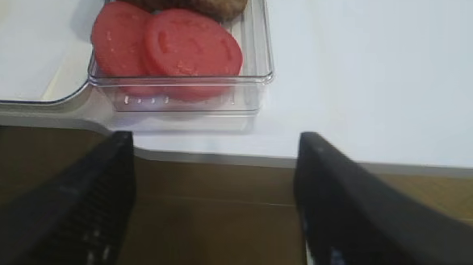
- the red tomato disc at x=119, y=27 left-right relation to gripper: left
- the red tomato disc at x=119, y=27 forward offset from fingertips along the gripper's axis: 19.6 centimetres
